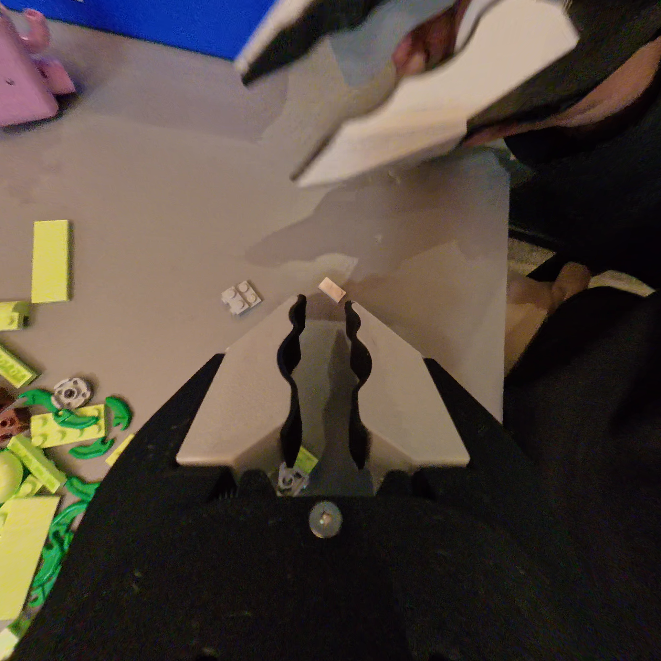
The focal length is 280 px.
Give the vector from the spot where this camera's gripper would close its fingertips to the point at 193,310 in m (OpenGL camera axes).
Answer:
(-0.080, -0.003, -0.009)

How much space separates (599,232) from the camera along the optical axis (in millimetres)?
218

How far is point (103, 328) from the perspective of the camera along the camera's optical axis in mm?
153

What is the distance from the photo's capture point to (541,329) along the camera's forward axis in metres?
0.230

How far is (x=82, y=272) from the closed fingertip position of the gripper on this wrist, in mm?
142

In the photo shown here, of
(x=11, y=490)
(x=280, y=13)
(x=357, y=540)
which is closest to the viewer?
(x=357, y=540)

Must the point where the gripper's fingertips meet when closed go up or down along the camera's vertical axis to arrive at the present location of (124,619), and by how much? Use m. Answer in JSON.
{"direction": "down", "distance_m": 0.055}

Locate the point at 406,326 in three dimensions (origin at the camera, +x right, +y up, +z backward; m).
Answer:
(0.049, 0.003, -0.178)

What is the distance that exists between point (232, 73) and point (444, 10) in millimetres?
148

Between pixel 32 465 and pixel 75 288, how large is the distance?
3.57 inches

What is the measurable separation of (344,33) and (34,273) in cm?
19.4

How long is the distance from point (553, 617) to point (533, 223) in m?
0.274

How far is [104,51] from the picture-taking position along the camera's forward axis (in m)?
0.186

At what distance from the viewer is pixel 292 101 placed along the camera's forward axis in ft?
0.656

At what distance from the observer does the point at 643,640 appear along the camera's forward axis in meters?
0.113

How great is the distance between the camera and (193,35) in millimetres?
183

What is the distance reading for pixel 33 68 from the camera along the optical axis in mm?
149

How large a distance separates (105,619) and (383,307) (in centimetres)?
16.4

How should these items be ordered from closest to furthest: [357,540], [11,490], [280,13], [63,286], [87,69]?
[357,540] → [280,13] → [11,490] → [63,286] → [87,69]

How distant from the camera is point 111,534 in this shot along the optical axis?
0.051 meters

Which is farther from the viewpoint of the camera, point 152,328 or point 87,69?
point 87,69

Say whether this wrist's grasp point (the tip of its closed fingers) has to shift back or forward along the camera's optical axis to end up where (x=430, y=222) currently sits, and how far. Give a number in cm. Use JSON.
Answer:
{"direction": "forward", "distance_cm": 4.3}

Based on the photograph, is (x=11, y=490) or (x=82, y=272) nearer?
(x=11, y=490)

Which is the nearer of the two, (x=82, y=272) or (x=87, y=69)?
(x=82, y=272)

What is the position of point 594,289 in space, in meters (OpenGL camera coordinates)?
(0.227, 0.036, -0.239)

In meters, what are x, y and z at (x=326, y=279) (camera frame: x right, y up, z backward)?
(-0.002, 0.032, -0.175)

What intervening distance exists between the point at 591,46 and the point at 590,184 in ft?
0.441
